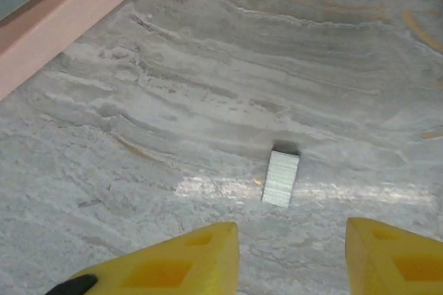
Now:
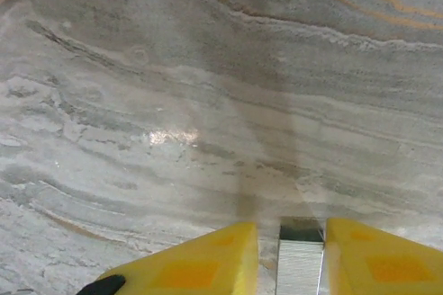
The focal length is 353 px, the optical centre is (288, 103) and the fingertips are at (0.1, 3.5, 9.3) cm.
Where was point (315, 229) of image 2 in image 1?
[288, 152]
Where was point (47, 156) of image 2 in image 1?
[126, 97]
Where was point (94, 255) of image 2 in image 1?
[144, 172]
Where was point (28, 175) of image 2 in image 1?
[113, 111]
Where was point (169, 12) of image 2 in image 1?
[204, 8]
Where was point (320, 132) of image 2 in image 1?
[288, 80]
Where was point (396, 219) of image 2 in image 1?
[340, 144]
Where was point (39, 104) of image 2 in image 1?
[127, 63]
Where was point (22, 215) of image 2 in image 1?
[104, 140]
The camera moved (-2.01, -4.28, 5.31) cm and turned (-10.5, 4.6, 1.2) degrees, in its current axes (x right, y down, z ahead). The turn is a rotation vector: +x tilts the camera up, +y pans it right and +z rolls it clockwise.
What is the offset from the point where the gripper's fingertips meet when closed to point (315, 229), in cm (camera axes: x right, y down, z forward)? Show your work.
Match in image 1: (288, 152)
Lens distortion: small
Without the rotation = (288, 152) rotated by (10.5, -4.6, -1.2) degrees = (260, 87)
Parallax in y = 87 - 229 = -142 px
Pixels from centre = 87 - 103 = -16 px
Depth = (focal length · move down - pixels from centre · move ahead) / parallax = (353 · (-4.28) - (-16) · 5.31) / (-142) = (-1510.84 - (-84.96)) / (-142) = -1425.88 / (-142) = 10.0 cm
Right of the camera = (x - centre x) · depth / focal length = (315 - 288) · 10.0 / 353 = 0.8 cm
Down from the camera = (y - centre y) · depth / focal length = (229 - 103) · 10.0 / 353 = 3.6 cm
Offset = (right, down, depth) - fingertips = (0.8, 3.6, 10.0) - (0.1, 3.5, 9.3) = (0.7, 0.1, 0.7) cm
Would the fingertips close on that exact spot? maybe
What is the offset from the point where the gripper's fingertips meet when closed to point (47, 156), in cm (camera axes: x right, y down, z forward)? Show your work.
Match in image 1: (126, 97)
Lens distortion: small
Without the rotation = (126, 97) rotated by (10.5, -4.6, -1.2) degrees = (86, 34)
Parallax in y = 34 - 156 = -122 px
Pixels from centre = 34 - 103 = -69 px
Depth = (focal length · move down - pixels from centre · move ahead) / parallax = (353 · (-4.28) - (-69) · 5.31) / (-122) = (-1510.84 - (-366.39)) / (-122) = -1144.45 / (-122) = 9.4 cm
Right of the camera = (x - centre x) · depth / focal length = (47 - 288) · 9.4 / 353 = -6.4 cm
Down from the camera = (y - centre y) · depth / focal length = (156 - 103) · 9.4 / 353 = 1.4 cm
Offset = (right, down, depth) - fingertips = (-6.4, 1.4, 9.4) - (0.1, 3.5, 9.3) = (-6.5, -2.1, 0.1) cm
Would the fingertips close on that exact spot? no
